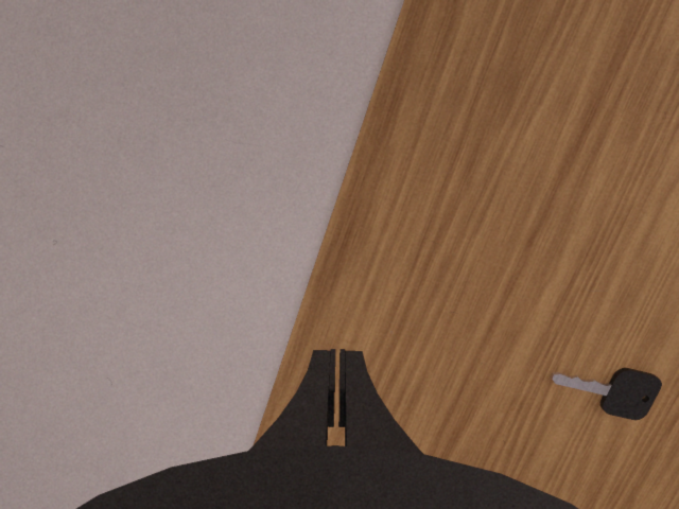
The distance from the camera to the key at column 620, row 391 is 0.275 m.
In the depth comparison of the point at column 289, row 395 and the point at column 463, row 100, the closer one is the point at column 463, row 100.
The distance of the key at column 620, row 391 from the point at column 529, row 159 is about 0.135 m.
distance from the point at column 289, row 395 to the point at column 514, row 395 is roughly 0.116 m
